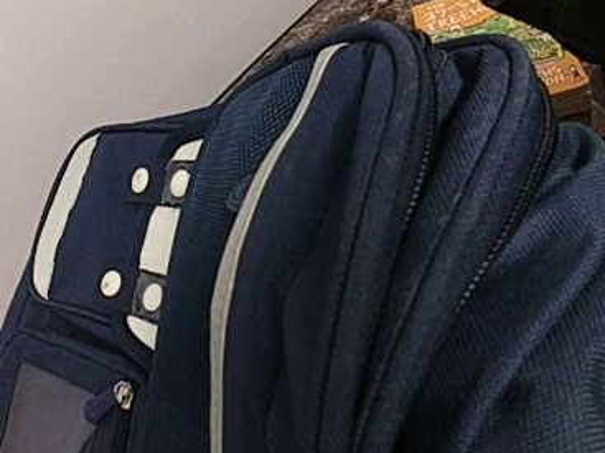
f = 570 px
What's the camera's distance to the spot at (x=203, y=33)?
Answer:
24.0 inches.
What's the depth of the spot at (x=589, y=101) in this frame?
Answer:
15.6 inches.
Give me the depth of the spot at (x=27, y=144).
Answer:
19.4 inches.
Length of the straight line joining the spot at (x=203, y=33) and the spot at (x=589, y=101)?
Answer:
16.5 inches.
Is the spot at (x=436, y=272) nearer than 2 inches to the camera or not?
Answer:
No.
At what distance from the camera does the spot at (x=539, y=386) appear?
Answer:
3.4 inches.
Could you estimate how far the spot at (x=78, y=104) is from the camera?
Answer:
20.6 inches.
